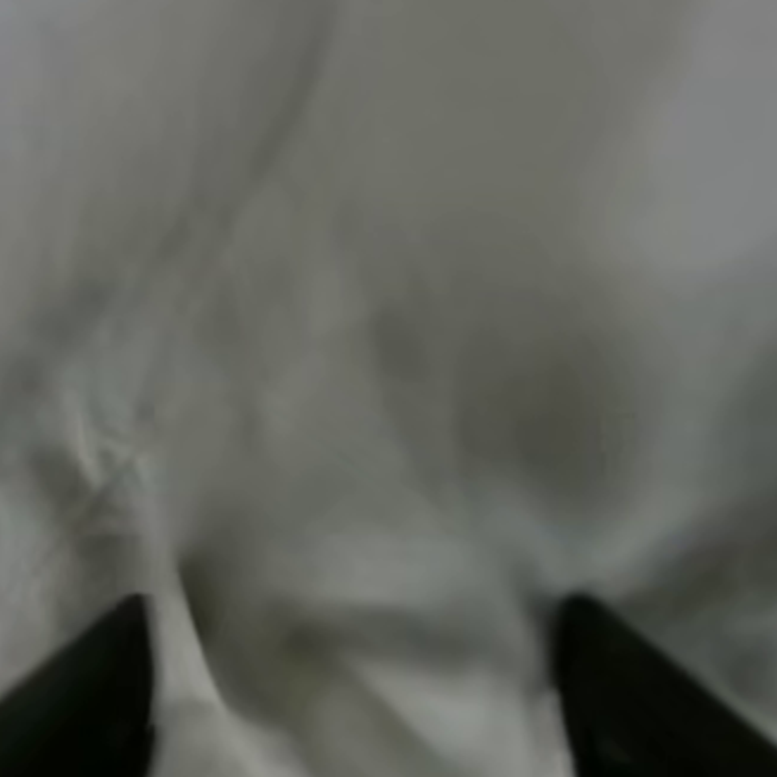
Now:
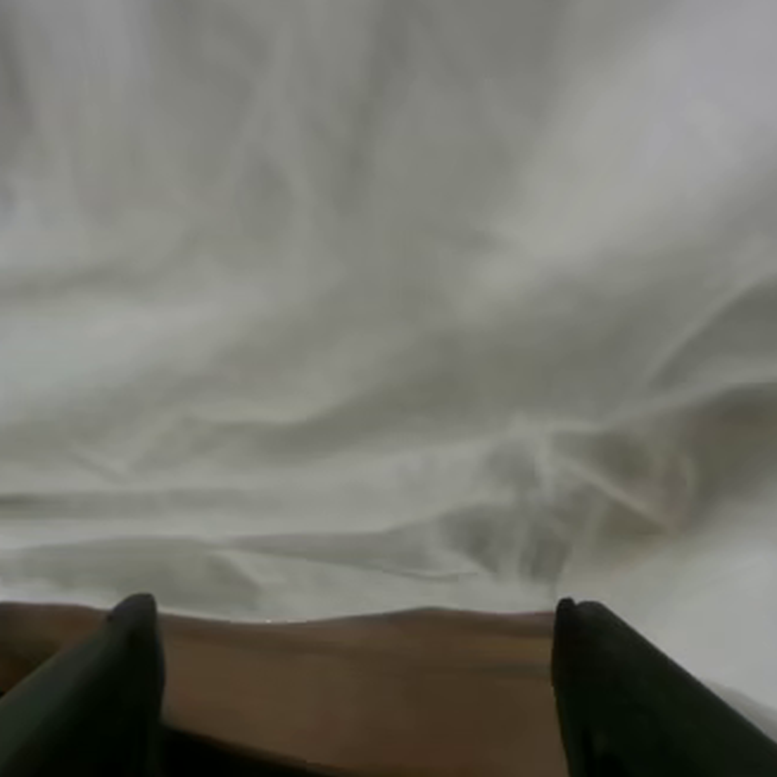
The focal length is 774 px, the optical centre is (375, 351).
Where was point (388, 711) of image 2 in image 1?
out of view
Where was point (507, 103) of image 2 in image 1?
[210, 452]
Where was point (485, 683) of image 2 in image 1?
out of view
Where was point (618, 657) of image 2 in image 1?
on the gripper
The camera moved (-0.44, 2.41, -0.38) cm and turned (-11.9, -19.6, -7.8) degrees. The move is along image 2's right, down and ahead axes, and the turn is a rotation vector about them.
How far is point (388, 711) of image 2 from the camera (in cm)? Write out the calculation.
Same point in image 1: out of view, so can't triangulate
Depth by eye ≈ 23.1 cm
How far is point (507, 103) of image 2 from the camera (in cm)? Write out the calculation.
Same point in image 1: (210, 452)
Lens distortion: small
Corrected for the turn = (210, 452) rotated by (11.9, 19.6, 7.8) degrees = (477, 284)
Shift in y = 284 − 103 = 181 px
Pixels from centre = 284 − 351 = -67 px
Depth = (focal length × move down − pixels from centre × move ahead) ÷ shift = (774 × 2.41 − (-67) × (-0.38)) ÷ 181 = (1865.34 − 25.46) ÷ 181 = 1839.88 ÷ 181 = 10.2 cm
